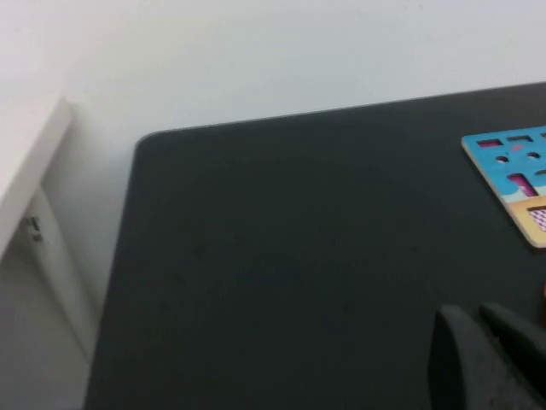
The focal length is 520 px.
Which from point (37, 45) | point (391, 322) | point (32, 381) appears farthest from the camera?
point (32, 381)

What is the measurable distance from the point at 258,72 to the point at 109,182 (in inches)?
8.64

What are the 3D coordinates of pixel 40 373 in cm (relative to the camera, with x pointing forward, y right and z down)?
(77.7, -34.7, 24.3)

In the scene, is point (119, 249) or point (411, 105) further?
point (411, 105)

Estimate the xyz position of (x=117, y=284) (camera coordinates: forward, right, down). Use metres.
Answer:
(0.399, -0.121, 0.057)

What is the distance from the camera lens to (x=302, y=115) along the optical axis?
58.6cm

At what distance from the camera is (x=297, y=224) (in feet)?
1.440

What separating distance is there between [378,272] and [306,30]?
274 millimetres

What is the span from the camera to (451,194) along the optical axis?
452mm

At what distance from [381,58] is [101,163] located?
333mm

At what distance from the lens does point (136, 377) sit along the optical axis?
13.18 inches

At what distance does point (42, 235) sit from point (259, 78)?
29.0 cm

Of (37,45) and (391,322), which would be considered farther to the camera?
(37,45)

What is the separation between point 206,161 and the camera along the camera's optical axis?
0.527m

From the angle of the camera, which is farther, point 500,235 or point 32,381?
point 32,381

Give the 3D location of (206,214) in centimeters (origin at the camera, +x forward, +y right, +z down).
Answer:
(45.8, -6.0, 0.4)

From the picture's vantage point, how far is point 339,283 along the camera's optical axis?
38.3cm

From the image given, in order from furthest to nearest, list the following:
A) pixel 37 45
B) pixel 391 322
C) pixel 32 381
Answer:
1. pixel 32 381
2. pixel 37 45
3. pixel 391 322

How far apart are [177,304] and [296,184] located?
16.8 cm

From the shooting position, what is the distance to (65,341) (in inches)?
29.12

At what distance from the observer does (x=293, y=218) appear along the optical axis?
1.462 ft

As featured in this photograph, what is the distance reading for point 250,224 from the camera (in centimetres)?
44.4

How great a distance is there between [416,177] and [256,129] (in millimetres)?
187
